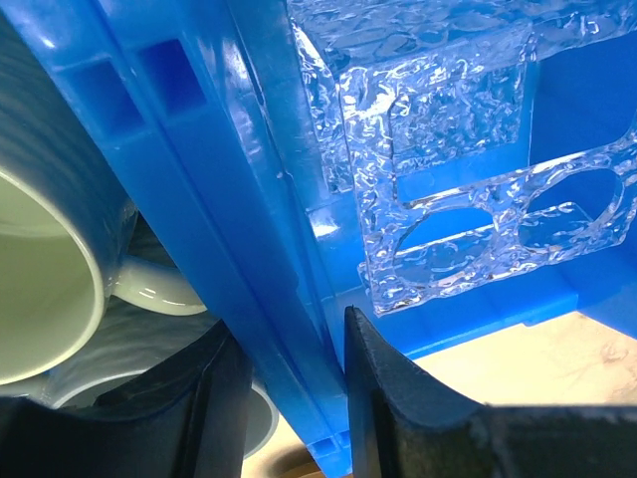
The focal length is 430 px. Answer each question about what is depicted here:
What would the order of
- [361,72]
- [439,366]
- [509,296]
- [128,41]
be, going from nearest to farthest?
[128,41] → [361,72] → [509,296] → [439,366]

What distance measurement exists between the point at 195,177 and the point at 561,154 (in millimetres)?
177

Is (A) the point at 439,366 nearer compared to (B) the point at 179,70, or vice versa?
(B) the point at 179,70

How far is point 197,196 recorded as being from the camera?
92 mm

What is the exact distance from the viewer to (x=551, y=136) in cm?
20.1

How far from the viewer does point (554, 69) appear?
0.185 m

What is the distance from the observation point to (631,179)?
159mm

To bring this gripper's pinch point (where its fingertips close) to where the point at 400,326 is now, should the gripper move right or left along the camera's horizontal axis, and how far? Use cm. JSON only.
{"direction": "right", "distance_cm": 5.0}

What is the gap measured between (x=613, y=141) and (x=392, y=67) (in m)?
0.093

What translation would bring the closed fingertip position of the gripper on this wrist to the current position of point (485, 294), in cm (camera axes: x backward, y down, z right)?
(-8.8, 0.5, 9.8)

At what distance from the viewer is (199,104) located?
3.26 inches

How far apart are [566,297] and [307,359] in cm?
16.8

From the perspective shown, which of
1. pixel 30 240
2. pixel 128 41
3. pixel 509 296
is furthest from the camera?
pixel 509 296

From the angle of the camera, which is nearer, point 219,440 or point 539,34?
point 219,440

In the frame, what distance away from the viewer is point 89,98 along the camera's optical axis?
0.076 meters

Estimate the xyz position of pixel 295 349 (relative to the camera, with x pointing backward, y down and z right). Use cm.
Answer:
(-12.6, 3.2, -0.7)

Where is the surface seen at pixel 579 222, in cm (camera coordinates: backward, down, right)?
(-16.9, -0.7, 10.4)

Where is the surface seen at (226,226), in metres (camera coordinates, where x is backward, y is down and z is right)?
(-0.098, -0.003, -0.021)

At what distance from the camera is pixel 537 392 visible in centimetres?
42.9

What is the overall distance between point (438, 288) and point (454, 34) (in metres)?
0.090

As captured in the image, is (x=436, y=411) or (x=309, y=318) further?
(x=309, y=318)

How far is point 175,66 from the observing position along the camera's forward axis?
79 mm

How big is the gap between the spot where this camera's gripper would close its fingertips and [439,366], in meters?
0.250

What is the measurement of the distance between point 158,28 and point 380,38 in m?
0.072

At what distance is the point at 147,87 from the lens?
0.078m

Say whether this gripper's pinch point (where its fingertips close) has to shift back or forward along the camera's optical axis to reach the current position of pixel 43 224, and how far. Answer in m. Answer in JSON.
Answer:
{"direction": "forward", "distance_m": 0.022}

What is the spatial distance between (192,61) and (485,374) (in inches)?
15.08
